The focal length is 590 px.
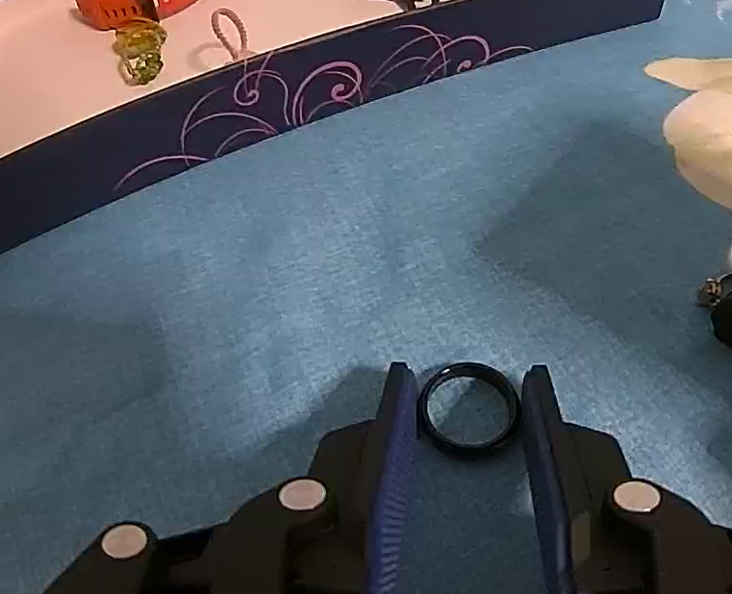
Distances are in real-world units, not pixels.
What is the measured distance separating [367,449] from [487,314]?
0.189 feet

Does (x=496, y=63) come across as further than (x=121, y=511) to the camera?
Yes

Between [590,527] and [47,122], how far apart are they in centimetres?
22.4

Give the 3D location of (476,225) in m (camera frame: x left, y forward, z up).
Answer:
(-0.030, 0.159, 0.020)

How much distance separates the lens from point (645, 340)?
0.134 m

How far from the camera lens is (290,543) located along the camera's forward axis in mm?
78

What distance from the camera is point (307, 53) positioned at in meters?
0.166

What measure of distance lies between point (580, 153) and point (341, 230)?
0.257ft

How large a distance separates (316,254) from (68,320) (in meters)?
0.074

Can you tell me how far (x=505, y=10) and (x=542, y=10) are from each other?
0.018 m

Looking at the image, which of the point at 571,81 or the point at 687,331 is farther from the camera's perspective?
the point at 571,81

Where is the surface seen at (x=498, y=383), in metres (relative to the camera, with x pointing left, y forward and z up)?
(-0.030, 0.131, -0.020)

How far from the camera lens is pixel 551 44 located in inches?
8.07

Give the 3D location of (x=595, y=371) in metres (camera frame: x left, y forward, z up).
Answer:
(-0.053, 0.131, -0.018)

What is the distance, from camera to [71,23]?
0.246m

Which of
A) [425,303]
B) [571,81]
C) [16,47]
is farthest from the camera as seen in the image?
[16,47]

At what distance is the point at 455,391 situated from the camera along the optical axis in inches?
5.20

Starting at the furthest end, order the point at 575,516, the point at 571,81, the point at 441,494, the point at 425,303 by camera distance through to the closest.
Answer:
the point at 571,81 > the point at 425,303 > the point at 441,494 > the point at 575,516

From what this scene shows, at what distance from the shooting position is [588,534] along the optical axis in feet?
0.245

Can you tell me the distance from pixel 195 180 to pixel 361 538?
0.429 ft

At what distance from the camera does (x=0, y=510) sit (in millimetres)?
120

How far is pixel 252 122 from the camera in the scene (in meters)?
0.177

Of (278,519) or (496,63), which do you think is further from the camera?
(496,63)
